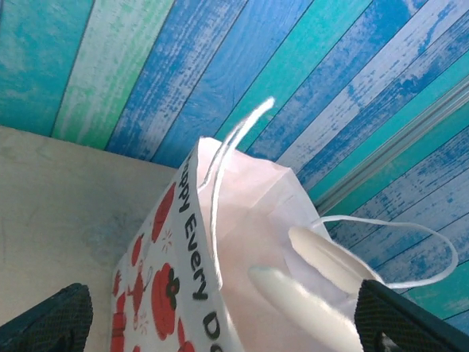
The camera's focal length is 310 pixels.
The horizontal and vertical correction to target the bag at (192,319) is 2.0 cm to the left and 9.2 cm down.
